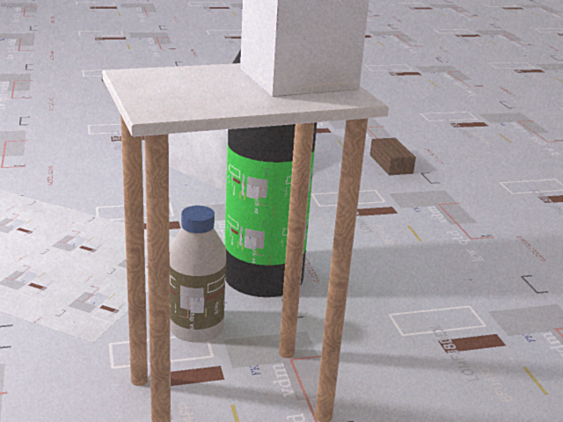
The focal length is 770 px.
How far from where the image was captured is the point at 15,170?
104.2 cm

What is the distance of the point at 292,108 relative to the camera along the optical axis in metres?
0.51

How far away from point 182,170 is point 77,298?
325 mm

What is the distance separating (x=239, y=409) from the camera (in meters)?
0.66

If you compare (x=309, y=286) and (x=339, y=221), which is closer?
(x=339, y=221)

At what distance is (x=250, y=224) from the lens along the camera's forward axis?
0.77 meters

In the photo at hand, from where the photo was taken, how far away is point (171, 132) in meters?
0.47

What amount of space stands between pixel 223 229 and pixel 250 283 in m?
0.14

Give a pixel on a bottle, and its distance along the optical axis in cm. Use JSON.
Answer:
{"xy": [197, 278], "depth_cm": 70.0}

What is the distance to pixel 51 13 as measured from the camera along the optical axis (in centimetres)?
180.6

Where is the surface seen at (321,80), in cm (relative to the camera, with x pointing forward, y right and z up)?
(53.2, 2.8, 9.0)

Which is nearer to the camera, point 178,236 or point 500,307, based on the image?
point 178,236

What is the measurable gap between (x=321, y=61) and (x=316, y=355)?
312mm

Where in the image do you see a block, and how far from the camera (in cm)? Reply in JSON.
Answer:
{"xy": [392, 156], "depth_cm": 109.3}

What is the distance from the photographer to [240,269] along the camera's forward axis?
800 millimetres

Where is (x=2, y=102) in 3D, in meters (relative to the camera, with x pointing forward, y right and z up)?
(1.269, -0.461, 0.179)

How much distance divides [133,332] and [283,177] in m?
0.21

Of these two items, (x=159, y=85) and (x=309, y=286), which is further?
(x=309, y=286)

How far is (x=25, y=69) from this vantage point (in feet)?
4.69
